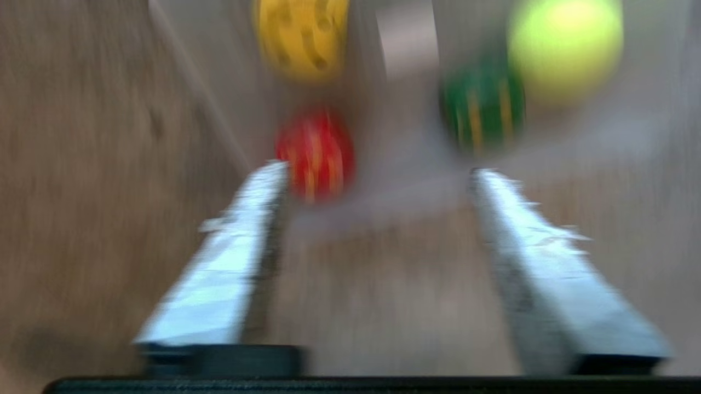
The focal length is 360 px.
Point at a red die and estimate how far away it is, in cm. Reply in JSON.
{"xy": [316, 153], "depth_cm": 25.1}
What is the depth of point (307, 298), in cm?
40.6
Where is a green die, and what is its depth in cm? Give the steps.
Position in the image: (482, 109)
Edges: (445, 121), (521, 84)
Size in the image = √((521 − 445)² + (121 − 84)²) = 85 px
Physical size ≈ 5.6 cm
Depth = focal length × physical size ÷ size in the image = 360 × 5.6 ÷ 85 = 23.7 cm
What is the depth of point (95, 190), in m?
0.323
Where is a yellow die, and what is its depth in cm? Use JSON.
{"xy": [302, 36], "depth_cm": 21.2}
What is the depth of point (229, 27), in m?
0.251
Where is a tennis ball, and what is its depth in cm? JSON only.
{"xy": [564, 46], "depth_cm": 21.2}
